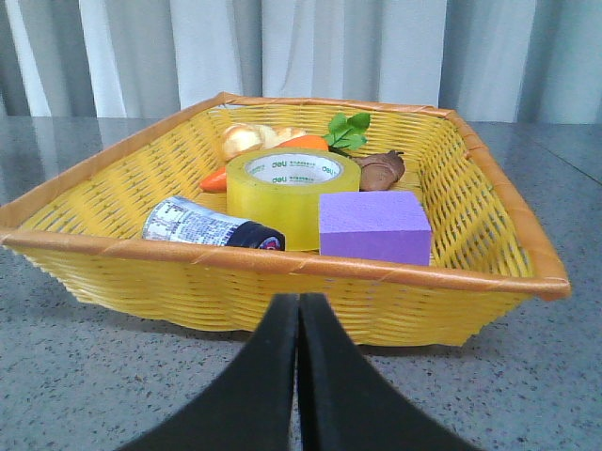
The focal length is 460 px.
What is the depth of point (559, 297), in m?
0.21
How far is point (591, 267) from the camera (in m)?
0.35
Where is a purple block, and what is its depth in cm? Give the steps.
Location: (374, 227)
Opposite edges: (319, 228), (430, 228)
Size in the image = 430 − 319 = 111 px
Real size ≈ 6.1 cm
Depth = focal length × real size / size in the image = 460 × 6.1 / 111 = 25.3 cm
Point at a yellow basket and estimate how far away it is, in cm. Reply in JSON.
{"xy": [451, 182], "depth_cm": 40.2}
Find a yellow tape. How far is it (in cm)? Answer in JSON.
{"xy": [293, 194], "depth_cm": 32.9}
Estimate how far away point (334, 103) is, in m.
0.55
